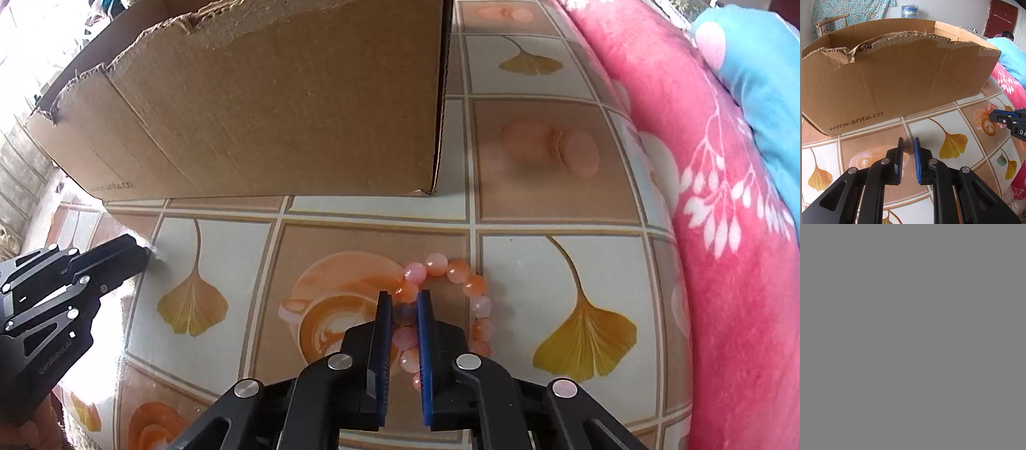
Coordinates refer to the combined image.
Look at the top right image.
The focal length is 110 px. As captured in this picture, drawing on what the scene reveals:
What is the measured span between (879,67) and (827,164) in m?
0.138

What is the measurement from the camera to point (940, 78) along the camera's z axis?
0.374 feet

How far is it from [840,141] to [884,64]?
4.64 inches

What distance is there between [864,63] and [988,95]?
0.847 ft

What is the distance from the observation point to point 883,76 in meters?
0.083

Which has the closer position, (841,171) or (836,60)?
(836,60)

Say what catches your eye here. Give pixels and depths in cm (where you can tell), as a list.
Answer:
- patterned tablecloth [952, 120]: 15.5 cm
- small gold ring [908, 150]
- brown cardboard box [889, 82]: 9.2 cm

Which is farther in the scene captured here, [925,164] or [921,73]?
[921,73]

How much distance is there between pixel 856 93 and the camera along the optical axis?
3.30 inches

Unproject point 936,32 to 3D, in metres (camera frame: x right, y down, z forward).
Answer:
(0.071, -0.233, 0.243)

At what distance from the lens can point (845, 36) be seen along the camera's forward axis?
0.548ft

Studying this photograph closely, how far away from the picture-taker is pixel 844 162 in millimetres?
101

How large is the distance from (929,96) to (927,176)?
3.84 inches

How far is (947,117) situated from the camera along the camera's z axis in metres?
0.157

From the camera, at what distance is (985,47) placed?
0.320 ft

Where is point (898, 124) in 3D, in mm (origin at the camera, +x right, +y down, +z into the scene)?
(-21, 17, 142)

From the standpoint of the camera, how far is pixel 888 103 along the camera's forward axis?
0.114 metres

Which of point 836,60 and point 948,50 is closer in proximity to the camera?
point 836,60
